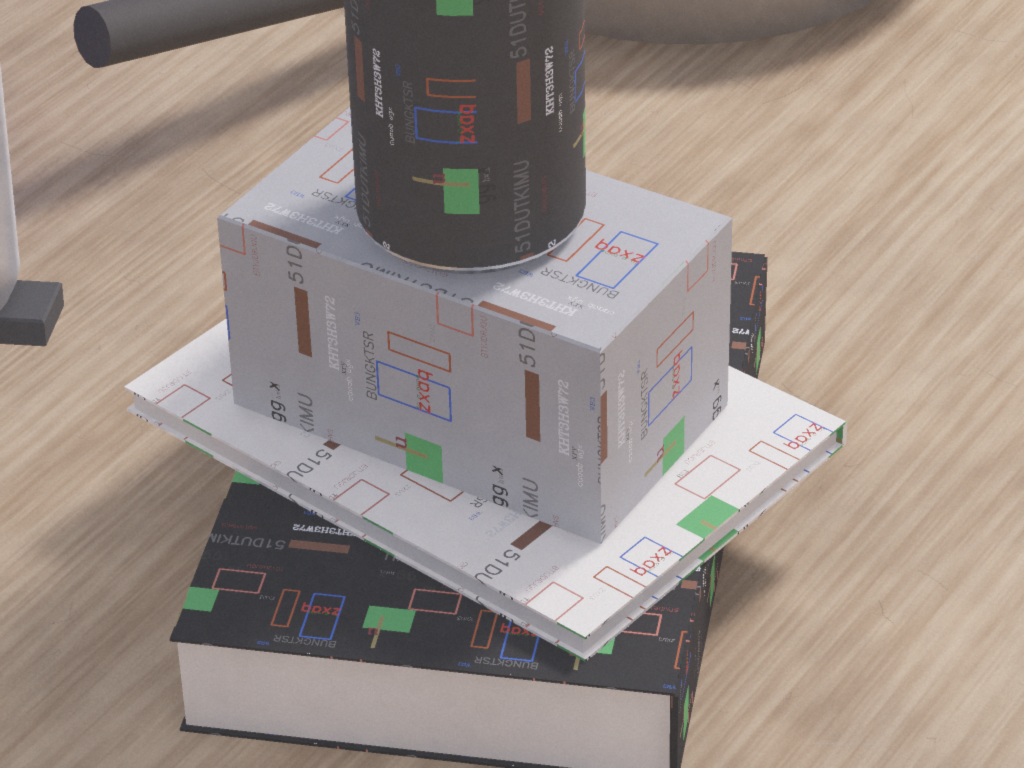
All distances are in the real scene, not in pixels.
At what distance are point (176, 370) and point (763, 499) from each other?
0.610ft

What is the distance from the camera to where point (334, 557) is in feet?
3.096

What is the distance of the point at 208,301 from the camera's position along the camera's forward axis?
1105 mm

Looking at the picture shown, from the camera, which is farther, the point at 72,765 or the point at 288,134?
the point at 288,134

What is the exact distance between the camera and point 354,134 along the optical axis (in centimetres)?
91.3

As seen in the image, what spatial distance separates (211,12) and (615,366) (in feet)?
0.983

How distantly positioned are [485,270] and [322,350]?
64mm

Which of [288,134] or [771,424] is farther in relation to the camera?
[288,134]

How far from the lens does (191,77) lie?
47.97 inches

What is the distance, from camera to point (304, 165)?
0.963 meters

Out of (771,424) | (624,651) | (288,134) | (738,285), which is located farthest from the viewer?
(288,134)

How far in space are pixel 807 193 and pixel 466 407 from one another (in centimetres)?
26.0

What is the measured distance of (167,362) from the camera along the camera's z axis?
100.4 cm

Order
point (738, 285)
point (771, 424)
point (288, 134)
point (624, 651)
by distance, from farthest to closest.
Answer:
point (288, 134)
point (738, 285)
point (771, 424)
point (624, 651)

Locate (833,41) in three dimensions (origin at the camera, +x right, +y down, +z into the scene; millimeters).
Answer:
(121, -129, 1230)

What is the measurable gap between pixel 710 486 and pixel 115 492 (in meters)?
0.197

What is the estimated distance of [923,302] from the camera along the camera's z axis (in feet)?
3.598

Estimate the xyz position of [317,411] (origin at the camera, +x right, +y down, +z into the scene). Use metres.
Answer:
(-0.058, 0.008, 0.966)

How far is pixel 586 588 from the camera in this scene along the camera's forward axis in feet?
3.006

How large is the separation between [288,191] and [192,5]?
0.201 m

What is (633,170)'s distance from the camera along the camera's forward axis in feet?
3.817

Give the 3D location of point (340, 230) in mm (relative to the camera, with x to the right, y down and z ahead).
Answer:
(-49, -44, 936)
